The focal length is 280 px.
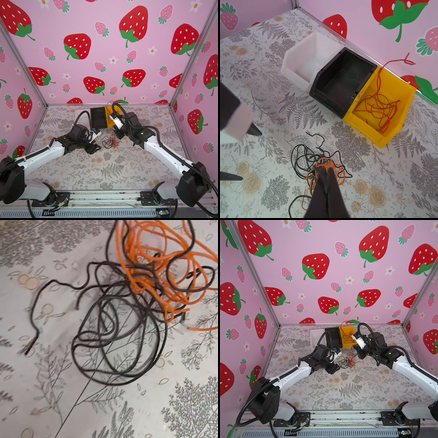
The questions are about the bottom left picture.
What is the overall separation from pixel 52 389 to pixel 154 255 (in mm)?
133

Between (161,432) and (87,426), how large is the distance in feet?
0.180

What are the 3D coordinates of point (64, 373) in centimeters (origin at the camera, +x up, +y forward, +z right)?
(-3.2, 21.9, -3.2)

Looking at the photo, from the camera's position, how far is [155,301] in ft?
0.755

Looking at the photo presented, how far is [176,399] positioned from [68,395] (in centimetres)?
8.2

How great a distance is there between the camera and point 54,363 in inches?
8.70

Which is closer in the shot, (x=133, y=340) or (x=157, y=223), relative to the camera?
(x=133, y=340)

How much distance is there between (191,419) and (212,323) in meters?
0.077

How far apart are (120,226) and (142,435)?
0.529 ft

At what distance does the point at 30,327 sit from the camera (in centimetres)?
22.9

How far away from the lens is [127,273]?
0.745 ft

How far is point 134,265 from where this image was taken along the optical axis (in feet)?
0.750

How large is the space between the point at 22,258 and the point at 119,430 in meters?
0.151

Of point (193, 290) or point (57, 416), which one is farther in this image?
point (193, 290)

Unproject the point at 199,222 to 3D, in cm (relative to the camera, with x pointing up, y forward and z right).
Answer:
(9.3, 25.3, 8.5)

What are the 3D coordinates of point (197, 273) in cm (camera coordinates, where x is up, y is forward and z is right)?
(4.5, 23.6, 7.8)

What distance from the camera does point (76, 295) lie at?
0.235 m

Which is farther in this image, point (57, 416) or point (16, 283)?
point (16, 283)

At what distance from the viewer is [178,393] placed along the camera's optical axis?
0.212 metres

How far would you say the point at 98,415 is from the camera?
21.0cm

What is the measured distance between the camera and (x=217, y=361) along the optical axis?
0.218 meters
